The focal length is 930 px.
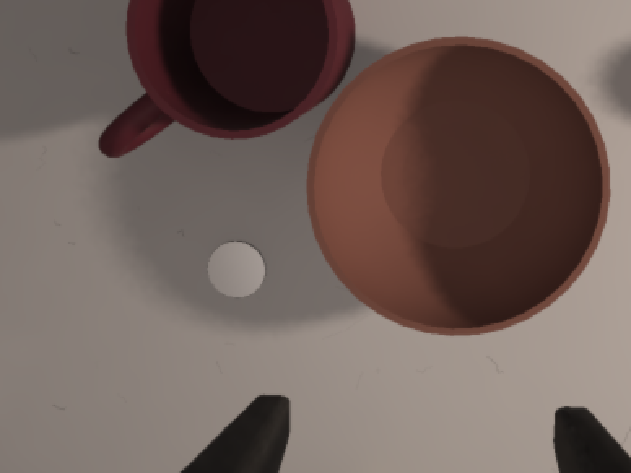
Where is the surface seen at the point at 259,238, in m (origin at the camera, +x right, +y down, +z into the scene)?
(-0.024, 0.001, 0.414)

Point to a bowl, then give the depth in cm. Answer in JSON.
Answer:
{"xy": [457, 186], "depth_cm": 39.5}

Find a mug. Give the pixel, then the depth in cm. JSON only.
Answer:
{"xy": [231, 38], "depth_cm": 39.3}

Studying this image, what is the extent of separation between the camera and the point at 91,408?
0.44 meters

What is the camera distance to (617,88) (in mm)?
382

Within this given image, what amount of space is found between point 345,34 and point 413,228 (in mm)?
96

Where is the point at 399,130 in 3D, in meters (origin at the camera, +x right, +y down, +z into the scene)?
(0.035, -0.045, 0.392)

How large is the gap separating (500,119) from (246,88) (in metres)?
0.11

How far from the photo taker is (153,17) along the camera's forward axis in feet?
1.12

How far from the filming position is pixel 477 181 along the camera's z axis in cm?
39.3

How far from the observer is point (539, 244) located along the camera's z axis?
0.38 meters

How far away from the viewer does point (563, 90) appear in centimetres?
34.4

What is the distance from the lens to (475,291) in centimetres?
38.7

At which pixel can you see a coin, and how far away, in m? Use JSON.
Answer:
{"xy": [236, 269], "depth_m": 0.416}

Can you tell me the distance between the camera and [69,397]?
441mm
